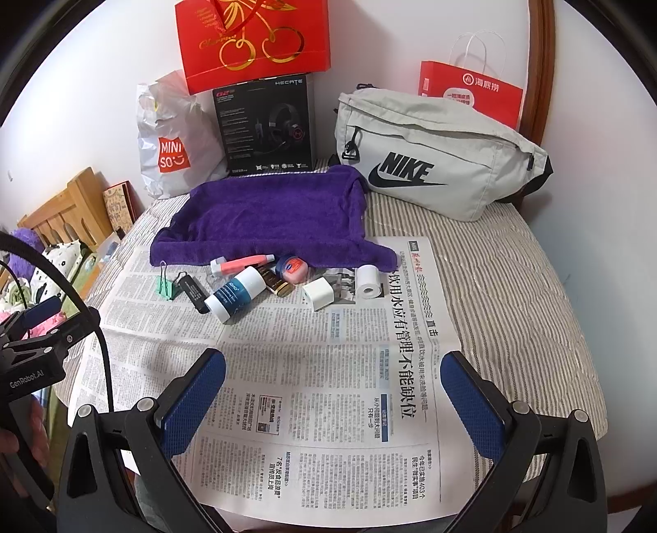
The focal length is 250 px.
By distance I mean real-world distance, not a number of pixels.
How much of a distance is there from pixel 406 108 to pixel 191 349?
1.647ft

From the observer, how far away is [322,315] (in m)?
0.29

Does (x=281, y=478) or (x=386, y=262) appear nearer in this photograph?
(x=281, y=478)

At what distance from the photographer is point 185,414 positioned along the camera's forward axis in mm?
67

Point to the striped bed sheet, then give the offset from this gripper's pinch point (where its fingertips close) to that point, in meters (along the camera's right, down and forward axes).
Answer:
(513,287), offset (0.268, -0.023, 0.179)

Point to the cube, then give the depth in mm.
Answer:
(319, 294), 286 mm

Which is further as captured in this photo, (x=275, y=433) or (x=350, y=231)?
(x=350, y=231)

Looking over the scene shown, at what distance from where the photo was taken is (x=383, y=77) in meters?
0.43

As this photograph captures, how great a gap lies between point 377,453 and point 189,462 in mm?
189

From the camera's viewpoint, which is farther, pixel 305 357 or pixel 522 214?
pixel 522 214

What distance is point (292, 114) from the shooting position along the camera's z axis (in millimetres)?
441

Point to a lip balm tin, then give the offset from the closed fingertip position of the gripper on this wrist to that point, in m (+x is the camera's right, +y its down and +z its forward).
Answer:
[290,267], offset (-0.057, -0.050, 0.192)

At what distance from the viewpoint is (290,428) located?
0.21m

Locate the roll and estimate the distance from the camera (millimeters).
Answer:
(370,281), 292 millimeters

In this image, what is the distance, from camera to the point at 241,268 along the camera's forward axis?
0.32m

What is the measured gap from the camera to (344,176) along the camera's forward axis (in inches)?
17.63

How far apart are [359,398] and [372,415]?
2.1cm

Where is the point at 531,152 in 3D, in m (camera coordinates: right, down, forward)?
(0.368, -0.234, 0.316)

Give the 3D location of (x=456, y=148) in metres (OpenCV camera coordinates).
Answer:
(0.202, -0.215, 0.340)

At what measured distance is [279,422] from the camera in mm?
210

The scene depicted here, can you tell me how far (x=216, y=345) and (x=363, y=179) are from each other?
14.59 inches

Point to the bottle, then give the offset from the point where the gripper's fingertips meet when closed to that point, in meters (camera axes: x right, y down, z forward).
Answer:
[239,293], offset (-0.112, -0.019, 0.154)
